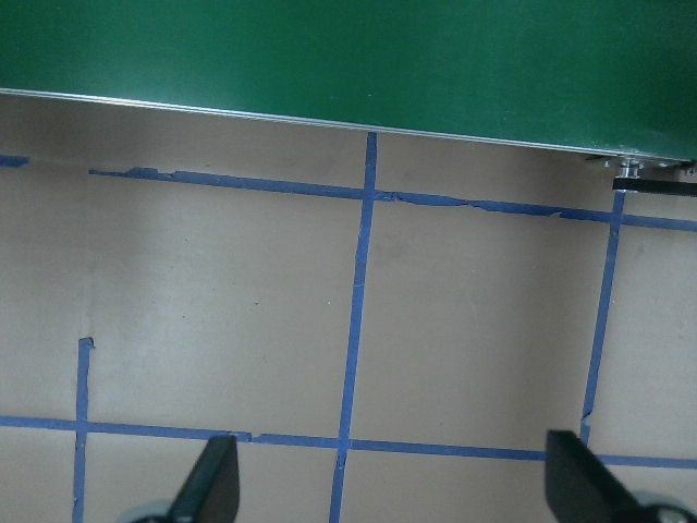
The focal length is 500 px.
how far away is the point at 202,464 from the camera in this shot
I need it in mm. 127 mm
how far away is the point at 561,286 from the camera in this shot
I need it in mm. 487 mm
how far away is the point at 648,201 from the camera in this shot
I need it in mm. 483 mm
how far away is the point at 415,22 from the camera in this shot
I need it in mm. 389 mm
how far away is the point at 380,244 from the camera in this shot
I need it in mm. 472 mm
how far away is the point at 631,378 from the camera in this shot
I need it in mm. 501 mm
